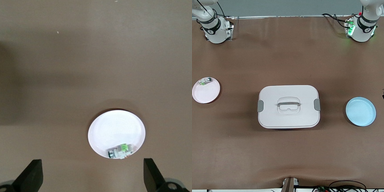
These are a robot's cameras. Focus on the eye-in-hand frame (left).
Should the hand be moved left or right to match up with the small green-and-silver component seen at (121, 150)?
right
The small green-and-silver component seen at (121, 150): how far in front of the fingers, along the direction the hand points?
around 38.1 cm
